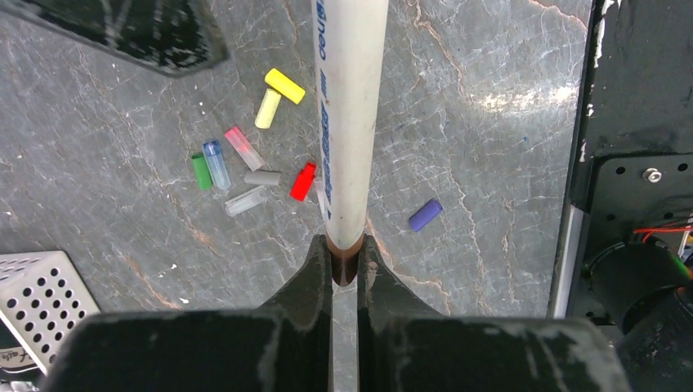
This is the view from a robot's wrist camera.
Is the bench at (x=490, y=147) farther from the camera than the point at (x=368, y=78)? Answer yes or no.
Yes
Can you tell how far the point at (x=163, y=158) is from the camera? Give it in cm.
32.0 cm
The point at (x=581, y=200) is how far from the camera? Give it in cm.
28.2 cm
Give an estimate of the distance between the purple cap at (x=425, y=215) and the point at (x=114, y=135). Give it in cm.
28.7 cm
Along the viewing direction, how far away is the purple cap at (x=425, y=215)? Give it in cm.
30.1 cm
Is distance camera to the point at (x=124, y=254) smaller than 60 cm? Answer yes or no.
Yes
